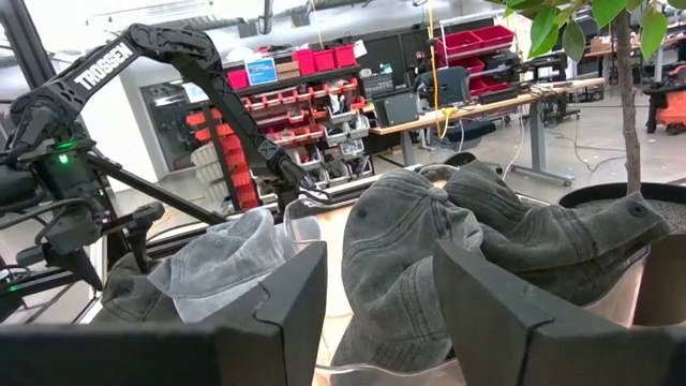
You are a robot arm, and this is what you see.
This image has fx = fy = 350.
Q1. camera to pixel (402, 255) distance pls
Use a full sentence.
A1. Relative to the camera, pixel (402, 255) sits at a depth of 28.2 centimetres.

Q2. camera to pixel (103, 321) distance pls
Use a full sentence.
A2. Relative to the camera, pixel (103, 321) sits at a depth of 45.2 centimetres.

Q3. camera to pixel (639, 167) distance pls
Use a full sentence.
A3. Relative to the camera, pixel (639, 167) sits at a depth of 30.5 centimetres.

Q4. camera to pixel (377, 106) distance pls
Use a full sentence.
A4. Relative to the camera, pixel (377, 106) sits at a depth of 252.8 centimetres.

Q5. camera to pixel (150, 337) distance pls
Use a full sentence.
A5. Relative to the camera, pixel (150, 337) sits at a depth of 3.6 centimetres.

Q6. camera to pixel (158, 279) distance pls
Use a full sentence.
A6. Relative to the camera, pixel (158, 279) sits at a depth of 45.6 centimetres.

